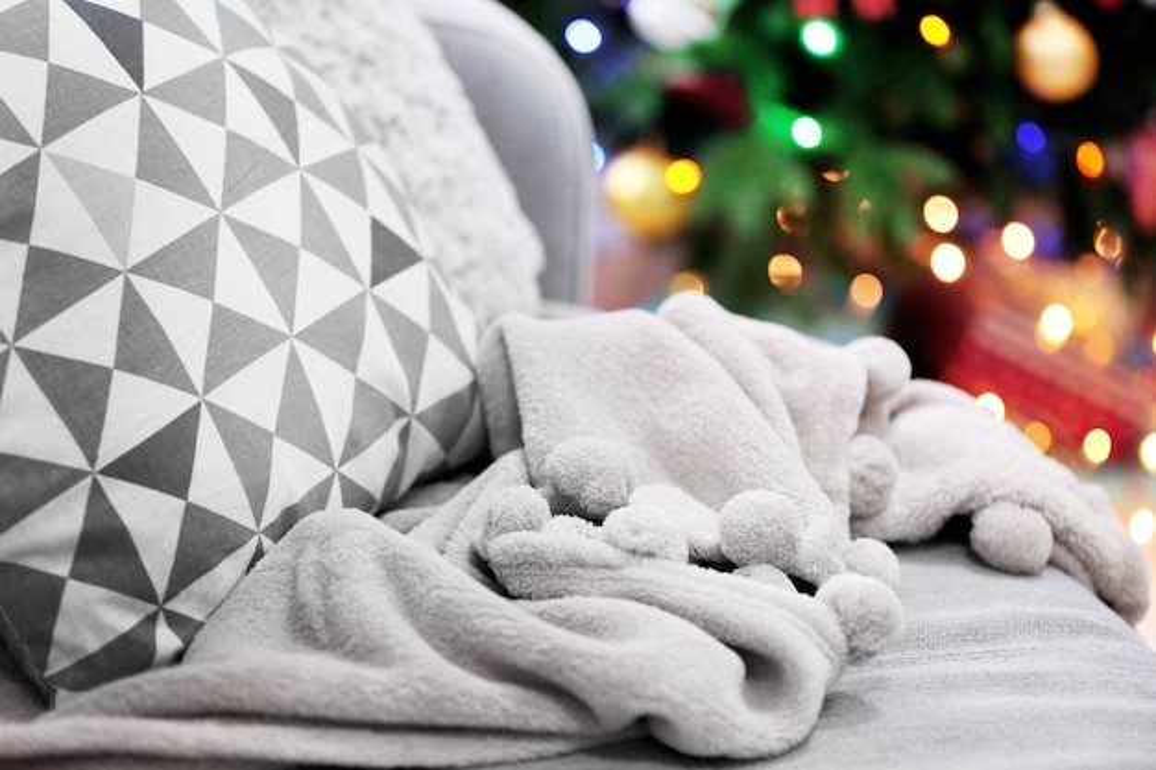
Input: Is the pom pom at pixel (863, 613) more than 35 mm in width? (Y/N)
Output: Y.
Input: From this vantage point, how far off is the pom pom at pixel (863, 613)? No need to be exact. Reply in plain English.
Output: Somewhere near 1073 mm.
